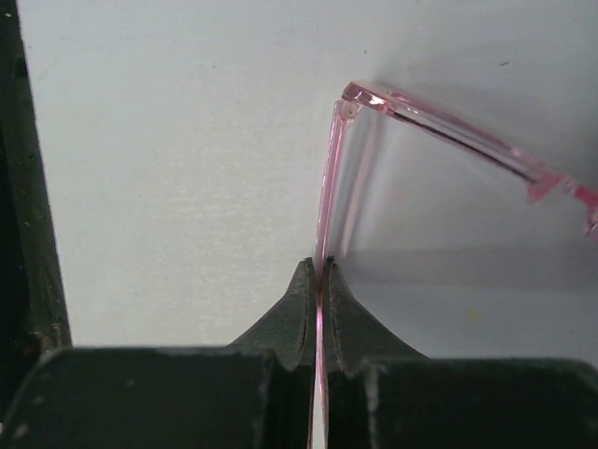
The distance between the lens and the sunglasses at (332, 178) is 0.144 metres.
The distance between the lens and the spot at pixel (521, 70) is 0.128 metres.
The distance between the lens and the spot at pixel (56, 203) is 0.168 metres.
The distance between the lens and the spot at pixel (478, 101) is 0.132 metres.
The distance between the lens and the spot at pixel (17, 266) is 0.184 metres.
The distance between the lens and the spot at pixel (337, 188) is 0.146 metres.
